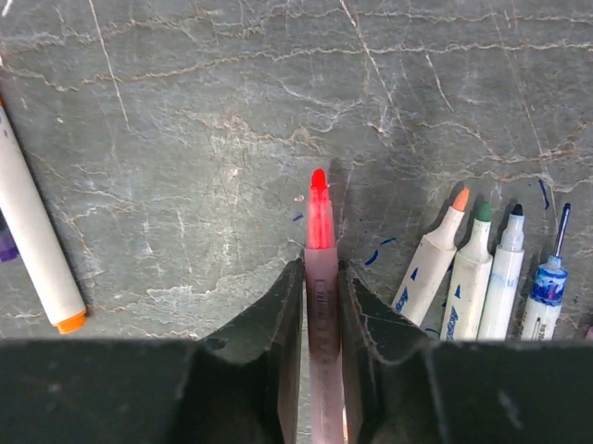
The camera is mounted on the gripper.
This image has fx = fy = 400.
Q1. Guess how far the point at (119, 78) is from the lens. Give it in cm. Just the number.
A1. 14.7

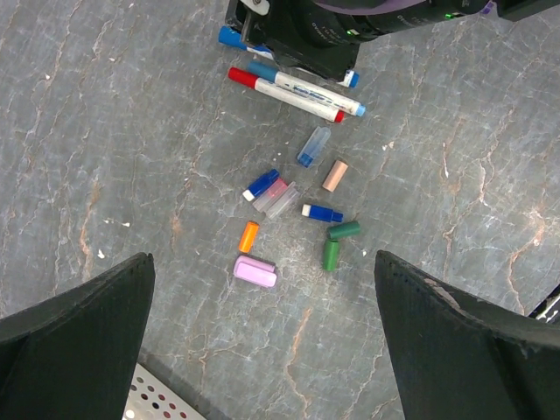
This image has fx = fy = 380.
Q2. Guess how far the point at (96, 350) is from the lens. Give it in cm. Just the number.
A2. 9.7

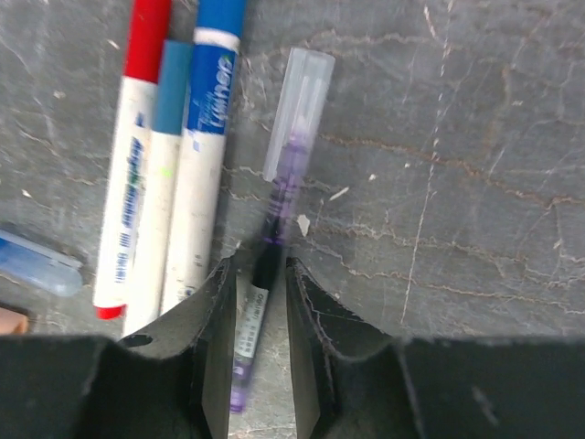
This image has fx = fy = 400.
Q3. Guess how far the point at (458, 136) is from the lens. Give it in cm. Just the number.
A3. 14.1

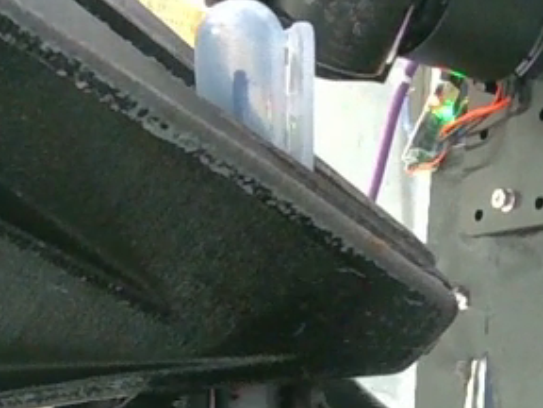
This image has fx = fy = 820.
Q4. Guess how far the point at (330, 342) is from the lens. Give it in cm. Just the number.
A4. 10.6

